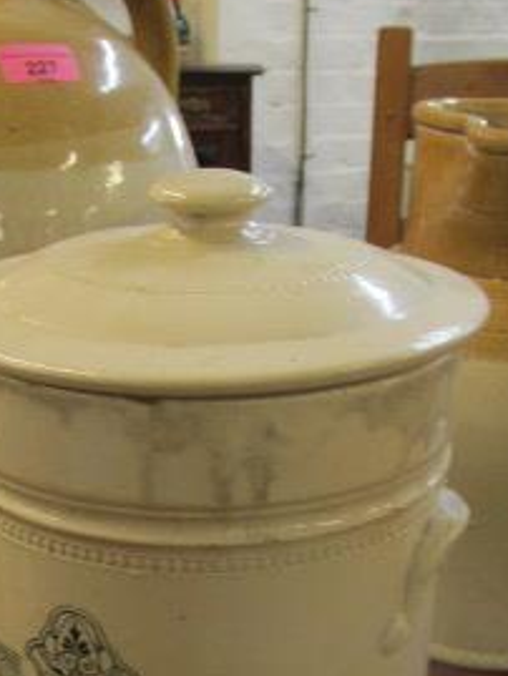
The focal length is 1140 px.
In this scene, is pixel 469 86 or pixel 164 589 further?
pixel 469 86

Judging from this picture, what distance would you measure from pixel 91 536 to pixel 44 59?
31cm

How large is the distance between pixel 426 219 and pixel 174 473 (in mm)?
285

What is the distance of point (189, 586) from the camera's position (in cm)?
32

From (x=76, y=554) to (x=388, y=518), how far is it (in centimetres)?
9

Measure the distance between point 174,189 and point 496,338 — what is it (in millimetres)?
210

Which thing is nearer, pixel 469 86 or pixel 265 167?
pixel 469 86

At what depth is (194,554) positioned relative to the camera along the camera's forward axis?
0.32m

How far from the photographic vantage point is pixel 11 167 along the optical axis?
0.54m

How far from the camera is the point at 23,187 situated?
1.77 feet

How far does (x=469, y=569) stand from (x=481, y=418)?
0.08 metres

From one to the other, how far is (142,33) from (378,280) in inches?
14.8

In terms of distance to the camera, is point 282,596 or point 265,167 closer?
point 282,596

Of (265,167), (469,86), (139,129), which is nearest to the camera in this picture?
(139,129)

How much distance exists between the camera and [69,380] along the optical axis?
0.30m

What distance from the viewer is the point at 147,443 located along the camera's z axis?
1.00 feet

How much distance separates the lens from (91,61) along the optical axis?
0.58 meters

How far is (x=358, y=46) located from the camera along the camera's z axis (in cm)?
286

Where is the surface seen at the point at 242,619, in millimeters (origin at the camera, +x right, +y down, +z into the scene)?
(-3, 82, 322)

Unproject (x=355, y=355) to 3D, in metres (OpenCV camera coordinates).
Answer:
(0.03, 0.01, 0.31)

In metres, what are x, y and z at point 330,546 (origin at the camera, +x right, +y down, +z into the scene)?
(0.02, 0.06, 0.33)

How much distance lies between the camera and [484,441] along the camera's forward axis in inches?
20.4

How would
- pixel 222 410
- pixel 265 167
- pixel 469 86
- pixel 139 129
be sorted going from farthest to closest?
pixel 265 167 → pixel 469 86 → pixel 139 129 → pixel 222 410
